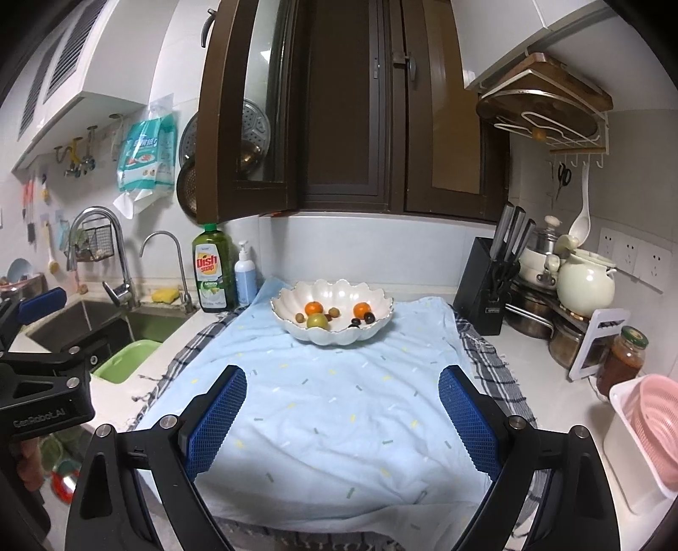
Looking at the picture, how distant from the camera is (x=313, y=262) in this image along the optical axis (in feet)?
2.401

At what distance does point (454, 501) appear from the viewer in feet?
0.671

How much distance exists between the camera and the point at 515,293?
588 mm

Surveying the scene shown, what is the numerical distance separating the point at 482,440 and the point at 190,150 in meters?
0.870

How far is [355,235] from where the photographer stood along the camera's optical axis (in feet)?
2.292

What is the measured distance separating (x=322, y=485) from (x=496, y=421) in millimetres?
261

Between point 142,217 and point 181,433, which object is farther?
point 142,217

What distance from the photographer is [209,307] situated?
663 mm

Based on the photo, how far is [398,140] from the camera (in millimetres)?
656

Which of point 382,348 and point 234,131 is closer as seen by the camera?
point 234,131

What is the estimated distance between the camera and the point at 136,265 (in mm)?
751

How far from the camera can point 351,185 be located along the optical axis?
79.0 centimetres

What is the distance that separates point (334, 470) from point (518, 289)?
0.614 m

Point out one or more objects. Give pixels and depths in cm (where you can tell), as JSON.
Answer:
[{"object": "blue cloth", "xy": [339, 402], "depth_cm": 38.7}, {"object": "small dark fruits", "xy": [368, 318]}]

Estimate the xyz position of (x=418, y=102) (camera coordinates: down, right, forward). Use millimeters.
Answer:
(-561, 223, 603)

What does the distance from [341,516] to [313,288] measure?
1.876 feet

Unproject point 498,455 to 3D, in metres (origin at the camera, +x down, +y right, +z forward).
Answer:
(0.050, 0.048, 0.058)

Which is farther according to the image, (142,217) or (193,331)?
(142,217)
